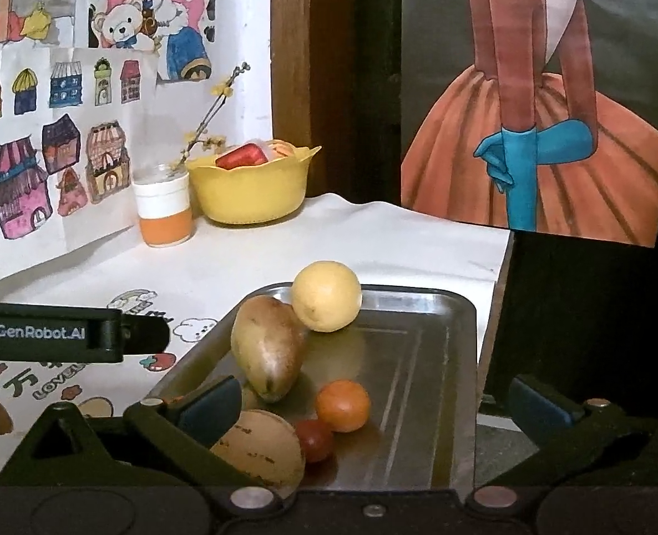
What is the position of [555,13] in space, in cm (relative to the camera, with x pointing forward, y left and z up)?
(62.1, -43.3, 51.4)

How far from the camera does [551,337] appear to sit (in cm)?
88.6

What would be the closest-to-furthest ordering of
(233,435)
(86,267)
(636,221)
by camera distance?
(233,435), (86,267), (636,221)

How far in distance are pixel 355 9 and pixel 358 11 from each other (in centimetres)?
1.3

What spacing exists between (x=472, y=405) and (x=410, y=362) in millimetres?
76

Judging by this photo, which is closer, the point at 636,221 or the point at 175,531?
the point at 175,531

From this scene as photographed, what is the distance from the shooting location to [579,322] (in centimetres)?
84.1

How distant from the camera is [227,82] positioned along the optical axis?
1.773ft

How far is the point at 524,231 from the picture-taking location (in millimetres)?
824

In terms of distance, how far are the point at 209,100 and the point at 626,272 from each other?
92.3cm

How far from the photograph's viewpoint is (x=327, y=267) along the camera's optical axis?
323 mm

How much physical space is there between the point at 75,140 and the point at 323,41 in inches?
18.54

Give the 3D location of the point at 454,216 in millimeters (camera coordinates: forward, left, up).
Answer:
(878, -274, 113)

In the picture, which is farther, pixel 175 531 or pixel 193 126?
pixel 193 126

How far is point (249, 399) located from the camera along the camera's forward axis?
26.1 cm

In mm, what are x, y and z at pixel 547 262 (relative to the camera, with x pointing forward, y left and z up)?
(826, -480, 14)

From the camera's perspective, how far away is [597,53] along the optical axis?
24.29 inches

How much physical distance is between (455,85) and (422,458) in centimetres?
76.7

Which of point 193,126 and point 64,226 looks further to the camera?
point 193,126

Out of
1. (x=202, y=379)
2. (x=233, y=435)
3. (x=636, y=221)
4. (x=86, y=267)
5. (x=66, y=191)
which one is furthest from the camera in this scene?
(x=636, y=221)

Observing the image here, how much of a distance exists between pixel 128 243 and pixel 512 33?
2.594 ft

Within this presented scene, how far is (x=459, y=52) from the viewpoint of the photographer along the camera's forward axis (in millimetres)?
736

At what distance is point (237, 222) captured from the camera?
1.978ft
